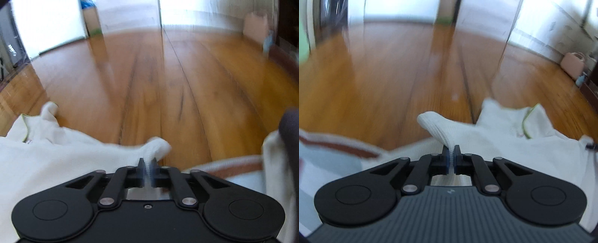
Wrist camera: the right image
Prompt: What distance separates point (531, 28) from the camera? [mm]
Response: 840

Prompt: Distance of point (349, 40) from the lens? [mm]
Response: 554

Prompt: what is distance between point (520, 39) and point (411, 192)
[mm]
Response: 1292

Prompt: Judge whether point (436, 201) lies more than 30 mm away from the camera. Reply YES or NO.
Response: YES

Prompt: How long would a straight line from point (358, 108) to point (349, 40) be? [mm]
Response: 650

